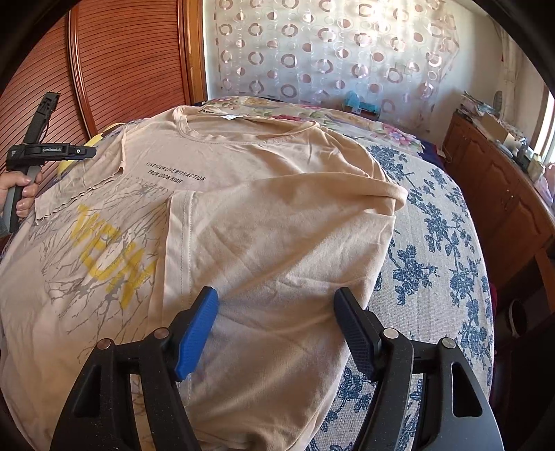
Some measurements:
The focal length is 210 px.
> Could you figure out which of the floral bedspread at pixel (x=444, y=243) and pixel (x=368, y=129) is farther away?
pixel (x=368, y=129)
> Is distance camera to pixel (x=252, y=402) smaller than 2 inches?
no
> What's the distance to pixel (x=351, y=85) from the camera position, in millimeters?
1425 millimeters
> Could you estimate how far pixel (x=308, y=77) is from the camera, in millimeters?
1493 millimeters
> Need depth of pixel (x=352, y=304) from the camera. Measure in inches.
3.6 inches
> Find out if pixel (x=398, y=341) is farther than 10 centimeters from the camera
no
